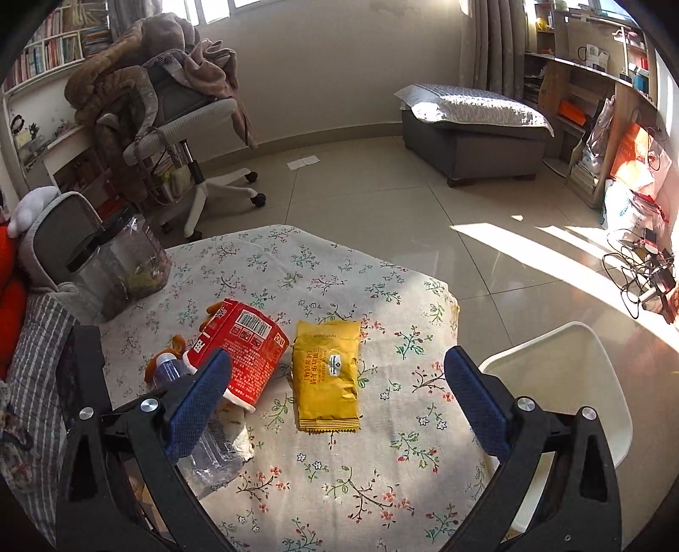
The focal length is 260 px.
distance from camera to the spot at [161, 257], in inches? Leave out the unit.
16.9
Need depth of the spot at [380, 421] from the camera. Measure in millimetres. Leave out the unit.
221
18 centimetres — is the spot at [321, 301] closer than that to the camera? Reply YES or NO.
NO
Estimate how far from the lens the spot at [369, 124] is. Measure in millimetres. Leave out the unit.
1481
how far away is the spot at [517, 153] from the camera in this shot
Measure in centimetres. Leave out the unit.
85.6
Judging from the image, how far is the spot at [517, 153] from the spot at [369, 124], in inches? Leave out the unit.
38.0
